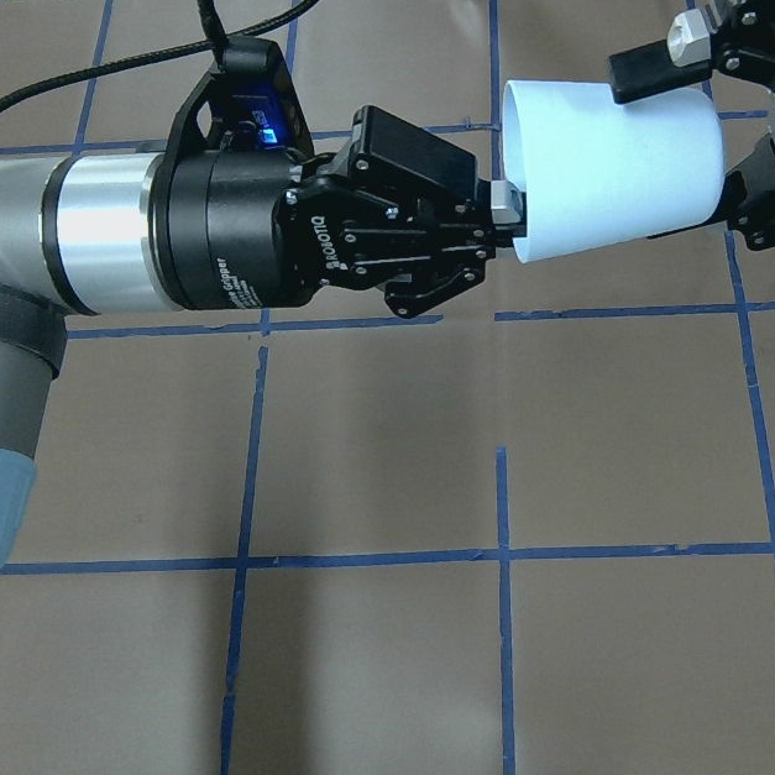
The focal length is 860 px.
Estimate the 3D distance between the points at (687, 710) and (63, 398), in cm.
66.0
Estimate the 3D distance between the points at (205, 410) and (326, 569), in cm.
20.6
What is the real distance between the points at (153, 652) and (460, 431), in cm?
33.6
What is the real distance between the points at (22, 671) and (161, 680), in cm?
12.8
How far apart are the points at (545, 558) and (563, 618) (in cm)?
5.4
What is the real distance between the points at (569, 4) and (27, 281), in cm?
82.1
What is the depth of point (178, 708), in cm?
74.6
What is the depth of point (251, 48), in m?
0.412
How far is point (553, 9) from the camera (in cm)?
104.7
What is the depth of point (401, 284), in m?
0.436
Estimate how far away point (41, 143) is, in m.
1.006
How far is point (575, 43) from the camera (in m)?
1.030
